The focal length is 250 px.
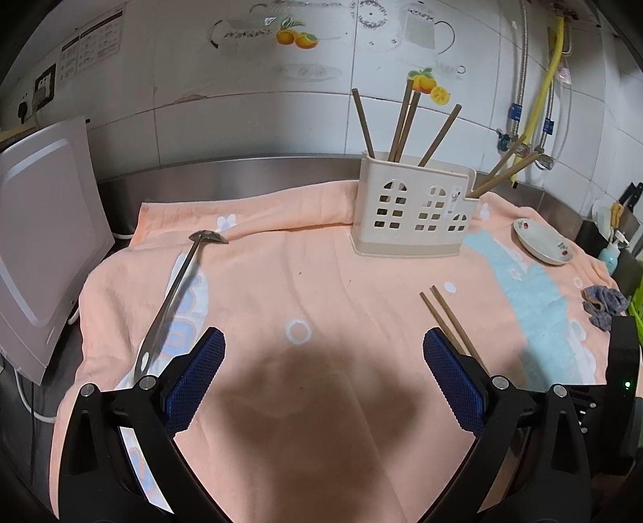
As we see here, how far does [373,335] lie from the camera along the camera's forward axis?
0.807 ft

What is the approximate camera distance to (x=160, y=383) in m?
0.063

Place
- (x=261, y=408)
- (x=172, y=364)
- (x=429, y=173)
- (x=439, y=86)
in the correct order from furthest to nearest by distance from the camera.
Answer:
(x=439, y=86)
(x=429, y=173)
(x=261, y=408)
(x=172, y=364)

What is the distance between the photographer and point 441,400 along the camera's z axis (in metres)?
0.185

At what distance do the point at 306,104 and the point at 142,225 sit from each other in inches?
13.63

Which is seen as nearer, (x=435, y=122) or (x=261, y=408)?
(x=261, y=408)

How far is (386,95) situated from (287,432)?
0.476 metres

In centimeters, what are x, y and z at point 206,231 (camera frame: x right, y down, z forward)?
(-16.3, -3.9, 31.5)

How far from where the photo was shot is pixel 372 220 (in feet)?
1.082

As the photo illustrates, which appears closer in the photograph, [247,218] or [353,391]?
[353,391]

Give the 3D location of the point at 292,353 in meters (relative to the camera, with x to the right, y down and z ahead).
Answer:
(-0.030, 0.088, 0.222)

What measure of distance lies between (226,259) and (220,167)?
5.98 inches

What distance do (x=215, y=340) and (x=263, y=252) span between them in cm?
25.2

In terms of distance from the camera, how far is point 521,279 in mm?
341

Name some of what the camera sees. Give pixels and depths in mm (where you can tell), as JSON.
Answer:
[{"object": "dish", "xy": [543, 241]}, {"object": "ladle", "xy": [177, 290], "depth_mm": 267}]

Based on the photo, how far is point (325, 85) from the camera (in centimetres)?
32.4

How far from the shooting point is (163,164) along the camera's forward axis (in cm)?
34.2

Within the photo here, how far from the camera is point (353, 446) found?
0.153 meters
